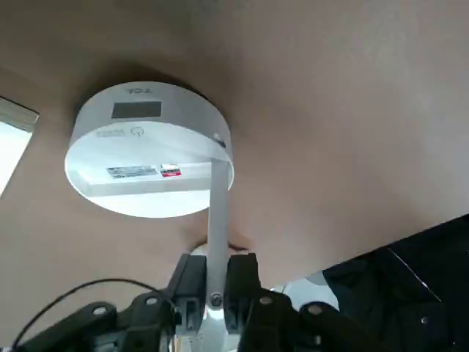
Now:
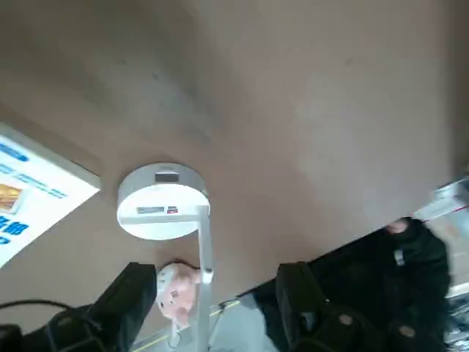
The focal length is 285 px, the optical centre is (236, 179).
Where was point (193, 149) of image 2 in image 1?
[187, 46]
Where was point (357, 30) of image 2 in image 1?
out of view
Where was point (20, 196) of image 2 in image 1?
out of view
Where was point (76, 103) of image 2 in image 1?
out of view
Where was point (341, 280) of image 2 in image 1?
[446, 259]
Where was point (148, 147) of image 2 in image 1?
[96, 48]
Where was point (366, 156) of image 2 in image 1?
out of view
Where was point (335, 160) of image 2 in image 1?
out of view
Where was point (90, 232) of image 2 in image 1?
[75, 208]
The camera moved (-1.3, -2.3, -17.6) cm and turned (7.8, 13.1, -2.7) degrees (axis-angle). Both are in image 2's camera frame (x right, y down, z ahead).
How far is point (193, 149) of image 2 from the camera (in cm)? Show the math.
In image 1: (187, 46)
Lens distortion: small
Corrected for the turn = (187, 46) rotated by (-7.8, -13.1, 2.7) degrees = (126, 80)
Shift in y = 80 − 149 = -69 px
Pixels from centre = 80 − 179 = -99 px
Depth = (focal length × move down − pixels from centre × move ahead) ÷ shift = (285 × (-2.3) − (-99) × (-17.6)) ÷ (-69) = (-655.5 − 1742.4) ÷ (-69) = -2397.9 ÷ (-69) = 34.8 cm
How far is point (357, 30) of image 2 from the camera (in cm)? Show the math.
In image 1: out of view, so can't triangulate
Depth ≈ 28.0 cm
